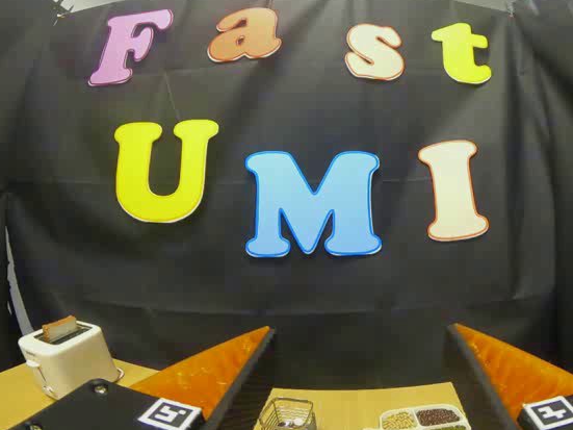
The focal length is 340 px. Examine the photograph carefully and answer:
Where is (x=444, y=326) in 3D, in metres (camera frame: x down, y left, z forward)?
(0.328, -0.378, 0.744)

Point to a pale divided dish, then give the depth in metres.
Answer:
(419, 429), 0.459 metres

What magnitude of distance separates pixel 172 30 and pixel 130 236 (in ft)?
2.49

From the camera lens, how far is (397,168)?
82.0 centimetres

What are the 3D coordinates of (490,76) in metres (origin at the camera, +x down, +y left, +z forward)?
(-0.481, -0.589, 0.806)

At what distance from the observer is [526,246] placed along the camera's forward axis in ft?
2.30

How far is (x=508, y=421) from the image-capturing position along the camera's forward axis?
0.208ft

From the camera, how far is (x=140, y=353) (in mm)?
854

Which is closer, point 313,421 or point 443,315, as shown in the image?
point 313,421

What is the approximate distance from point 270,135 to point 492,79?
682 millimetres

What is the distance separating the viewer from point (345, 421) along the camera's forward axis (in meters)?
0.55

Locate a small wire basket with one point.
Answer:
(289,425)

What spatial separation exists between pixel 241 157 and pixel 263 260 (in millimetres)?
303

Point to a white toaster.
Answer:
(64, 359)

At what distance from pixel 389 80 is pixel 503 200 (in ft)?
1.61

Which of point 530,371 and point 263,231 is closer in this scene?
point 530,371

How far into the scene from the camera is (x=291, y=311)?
82.1 cm

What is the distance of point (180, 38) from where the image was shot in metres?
0.94

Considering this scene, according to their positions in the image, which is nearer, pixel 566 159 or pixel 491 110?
pixel 566 159

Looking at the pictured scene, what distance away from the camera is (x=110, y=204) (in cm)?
90.5
